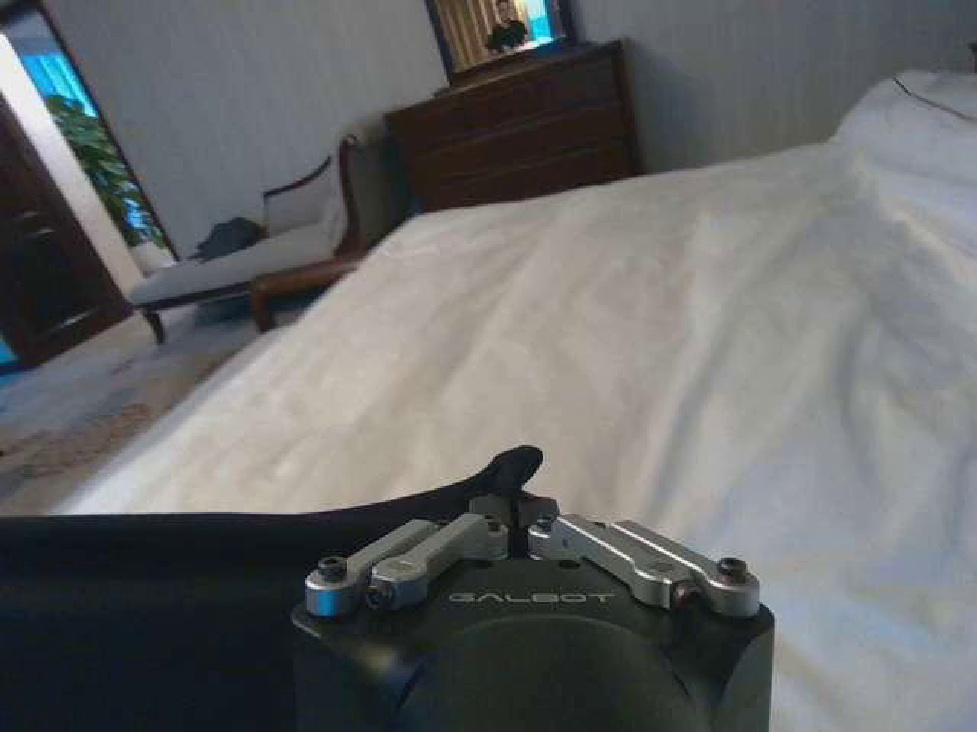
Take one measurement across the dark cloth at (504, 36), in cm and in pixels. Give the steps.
Actual span ≈ 20.4 cm
Opposite edges: (487, 42), (526, 29)
Span in pixels = √((526 − 487)² + (42 − 29)²) = 41 px
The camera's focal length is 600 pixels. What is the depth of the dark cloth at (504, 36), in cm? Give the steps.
Depth = focal length × actual span / span in pixels = 600 × 20.4 / 41 = 298.5 cm
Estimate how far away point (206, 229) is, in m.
4.050
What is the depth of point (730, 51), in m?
2.788
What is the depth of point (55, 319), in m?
4.211
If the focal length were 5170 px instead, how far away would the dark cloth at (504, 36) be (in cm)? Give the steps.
Depth = focal length × actual span / span in pixels = 5170 × 20.4 / 41 = 2572.4 cm
